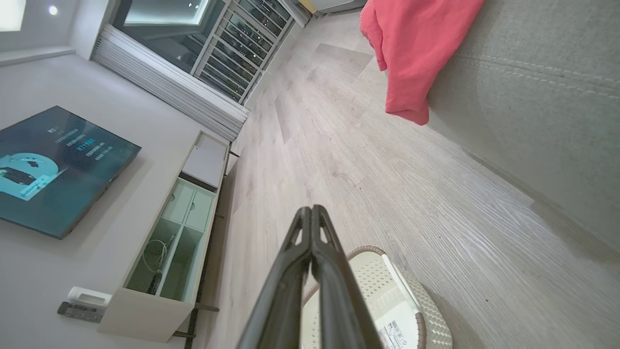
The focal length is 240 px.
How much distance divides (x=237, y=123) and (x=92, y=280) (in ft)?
9.283

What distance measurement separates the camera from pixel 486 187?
50.6 cm

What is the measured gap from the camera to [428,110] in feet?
1.187

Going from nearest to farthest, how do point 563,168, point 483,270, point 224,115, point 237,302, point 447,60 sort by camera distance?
point 563,168, point 447,60, point 483,270, point 237,302, point 224,115

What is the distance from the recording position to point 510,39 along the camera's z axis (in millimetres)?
204

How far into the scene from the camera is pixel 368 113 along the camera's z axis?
1025 millimetres

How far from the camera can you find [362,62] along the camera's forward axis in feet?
4.318

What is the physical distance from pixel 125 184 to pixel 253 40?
9.581 ft

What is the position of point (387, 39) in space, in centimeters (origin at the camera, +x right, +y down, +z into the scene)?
(9.7, -16.6, 29.6)

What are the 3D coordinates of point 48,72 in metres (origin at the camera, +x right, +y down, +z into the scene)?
(-2.842, -1.097, 2.474)

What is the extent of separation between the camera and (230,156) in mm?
3475

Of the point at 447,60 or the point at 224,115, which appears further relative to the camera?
the point at 224,115

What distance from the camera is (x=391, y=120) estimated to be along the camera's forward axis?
873 millimetres

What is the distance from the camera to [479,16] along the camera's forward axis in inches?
9.18

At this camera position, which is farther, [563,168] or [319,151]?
[319,151]

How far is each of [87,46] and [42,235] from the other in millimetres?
3101

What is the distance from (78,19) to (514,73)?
15.299 ft

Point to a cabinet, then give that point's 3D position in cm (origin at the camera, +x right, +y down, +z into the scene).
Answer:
[169, 242], at (-91.1, 45.2, 156.1)
